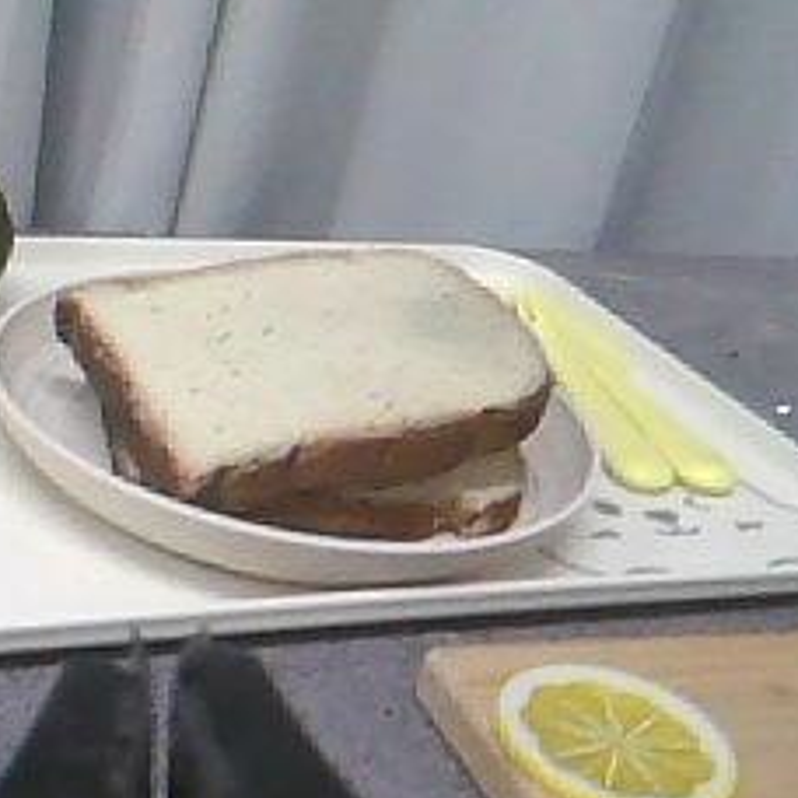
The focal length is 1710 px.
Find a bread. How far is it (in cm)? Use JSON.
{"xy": [264, 383], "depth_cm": 50.8}
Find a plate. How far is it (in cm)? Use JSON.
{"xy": [138, 512], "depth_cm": 48.1}
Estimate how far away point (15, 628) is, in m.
0.428
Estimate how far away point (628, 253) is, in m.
0.833
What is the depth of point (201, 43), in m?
0.729
